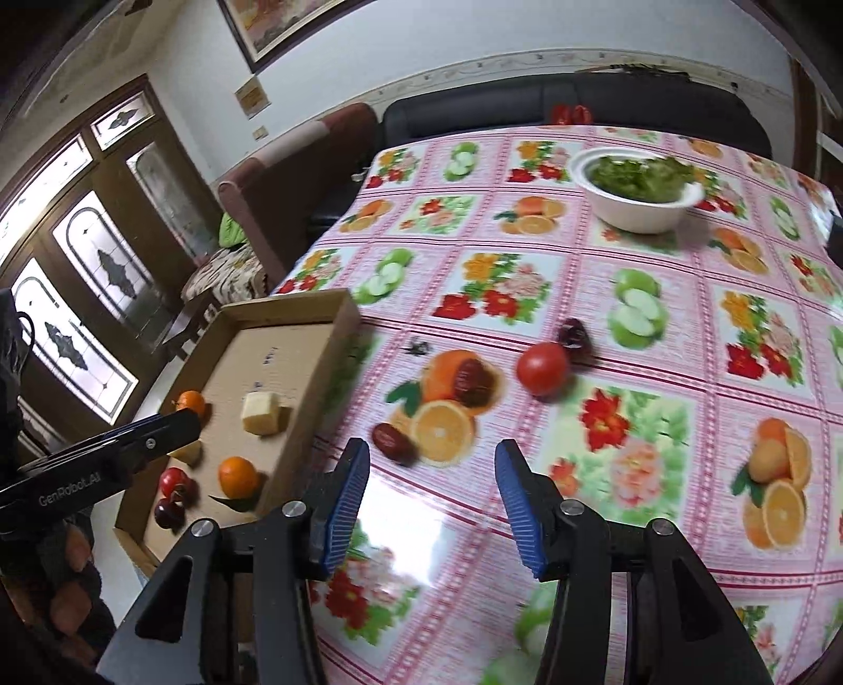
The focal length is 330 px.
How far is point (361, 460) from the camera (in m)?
0.106
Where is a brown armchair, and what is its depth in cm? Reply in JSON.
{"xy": [273, 191], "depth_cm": 108.9}
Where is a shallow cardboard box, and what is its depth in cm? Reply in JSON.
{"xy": [285, 345], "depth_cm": 30.6}
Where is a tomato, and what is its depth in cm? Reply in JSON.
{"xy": [542, 369], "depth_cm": 18.4}
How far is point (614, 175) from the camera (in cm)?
25.0
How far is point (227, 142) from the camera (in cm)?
188.3
